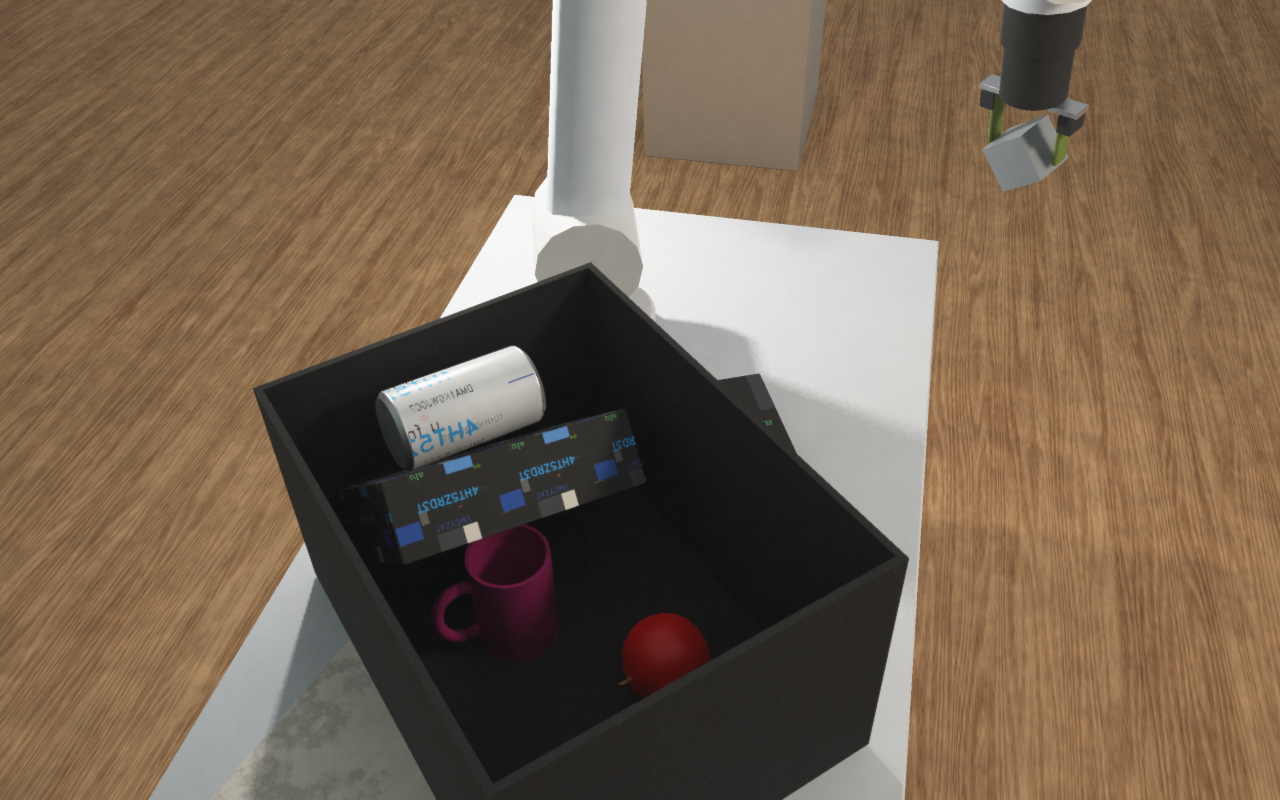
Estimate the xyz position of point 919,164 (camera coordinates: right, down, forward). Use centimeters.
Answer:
(71.5, -60.2, 281.7)

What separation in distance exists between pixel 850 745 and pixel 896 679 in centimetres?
8.9

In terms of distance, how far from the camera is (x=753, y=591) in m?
0.912

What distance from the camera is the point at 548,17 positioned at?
11.684 feet

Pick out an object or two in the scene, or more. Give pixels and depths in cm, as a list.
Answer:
- box [491, 489]: 83.0 cm
- can [460, 407]: 85.2 cm

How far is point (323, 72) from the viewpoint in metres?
3.291

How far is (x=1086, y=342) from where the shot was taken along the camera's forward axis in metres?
2.267

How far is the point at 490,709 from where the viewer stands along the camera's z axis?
2.874ft

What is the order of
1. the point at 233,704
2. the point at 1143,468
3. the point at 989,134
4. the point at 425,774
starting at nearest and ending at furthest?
the point at 425,774
the point at 233,704
the point at 989,134
the point at 1143,468

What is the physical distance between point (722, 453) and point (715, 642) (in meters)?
0.170

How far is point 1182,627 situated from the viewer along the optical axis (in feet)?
5.687

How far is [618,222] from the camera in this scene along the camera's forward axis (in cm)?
109.7

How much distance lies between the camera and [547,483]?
0.851 metres

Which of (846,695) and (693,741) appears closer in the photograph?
(693,741)

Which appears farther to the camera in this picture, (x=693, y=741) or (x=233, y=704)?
(x=233, y=704)

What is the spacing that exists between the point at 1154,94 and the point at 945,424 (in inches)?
62.43

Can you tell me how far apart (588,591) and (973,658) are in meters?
0.953

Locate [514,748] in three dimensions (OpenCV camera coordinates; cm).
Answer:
(-9.7, 26.9, 85.0)
